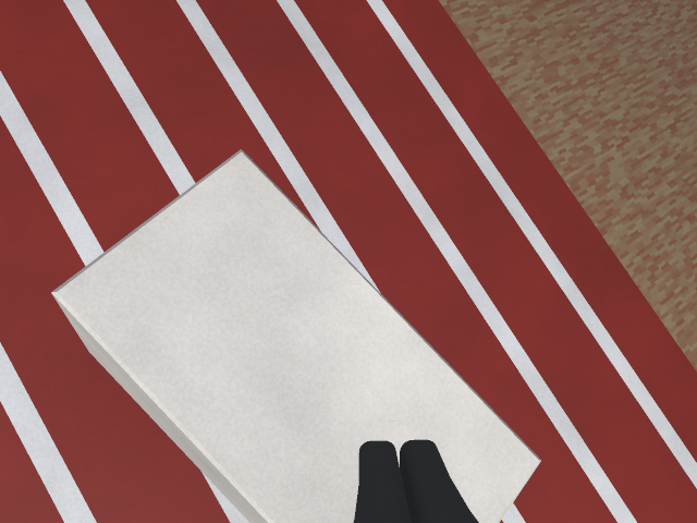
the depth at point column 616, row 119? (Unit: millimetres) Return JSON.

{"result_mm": 1471}

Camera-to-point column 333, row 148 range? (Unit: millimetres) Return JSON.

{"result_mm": 244}

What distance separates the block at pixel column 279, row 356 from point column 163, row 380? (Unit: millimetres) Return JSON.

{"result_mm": 25}

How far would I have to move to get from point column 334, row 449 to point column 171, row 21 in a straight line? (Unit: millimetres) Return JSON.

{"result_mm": 193}

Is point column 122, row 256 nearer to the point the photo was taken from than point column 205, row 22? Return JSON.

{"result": true}

